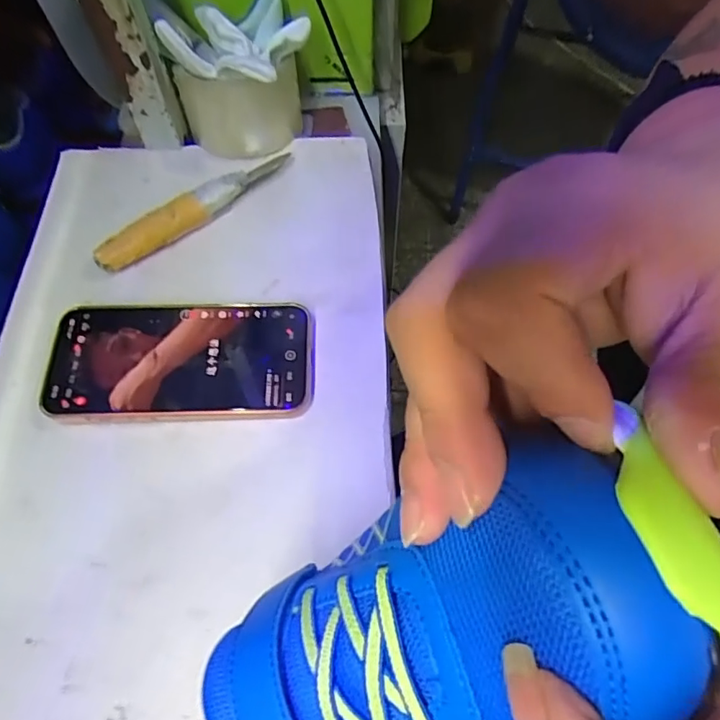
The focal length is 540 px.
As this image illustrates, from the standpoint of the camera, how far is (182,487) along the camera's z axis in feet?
1.051

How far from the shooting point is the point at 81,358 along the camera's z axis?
341 millimetres

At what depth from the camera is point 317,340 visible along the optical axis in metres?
0.357

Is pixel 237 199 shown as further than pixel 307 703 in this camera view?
Yes

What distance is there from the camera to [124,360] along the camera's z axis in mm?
342

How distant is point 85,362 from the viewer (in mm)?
339

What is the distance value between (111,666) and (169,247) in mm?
264

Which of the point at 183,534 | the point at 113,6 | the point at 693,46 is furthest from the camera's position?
the point at 113,6

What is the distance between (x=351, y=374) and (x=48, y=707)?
236 mm

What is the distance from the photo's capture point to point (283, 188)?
0.419m

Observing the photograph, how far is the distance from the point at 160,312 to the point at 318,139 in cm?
20.1

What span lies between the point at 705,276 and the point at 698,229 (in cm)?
1.1

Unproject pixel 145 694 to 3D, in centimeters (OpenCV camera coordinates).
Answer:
(-10.8, 16.9, 27.1)

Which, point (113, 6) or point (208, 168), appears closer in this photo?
point (113, 6)

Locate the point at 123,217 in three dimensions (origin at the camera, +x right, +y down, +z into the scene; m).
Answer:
(-0.186, -0.112, 0.421)

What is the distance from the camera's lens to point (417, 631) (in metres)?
0.141

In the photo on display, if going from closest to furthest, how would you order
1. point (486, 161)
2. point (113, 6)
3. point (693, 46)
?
1. point (693, 46)
2. point (113, 6)
3. point (486, 161)

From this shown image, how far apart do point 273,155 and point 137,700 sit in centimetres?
37.8

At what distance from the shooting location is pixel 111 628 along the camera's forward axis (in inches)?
11.20

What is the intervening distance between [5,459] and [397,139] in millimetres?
447

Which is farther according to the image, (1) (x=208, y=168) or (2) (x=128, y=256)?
(1) (x=208, y=168)

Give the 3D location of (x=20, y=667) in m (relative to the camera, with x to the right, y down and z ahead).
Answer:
(-0.174, 0.158, 0.276)

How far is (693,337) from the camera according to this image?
0.124 m
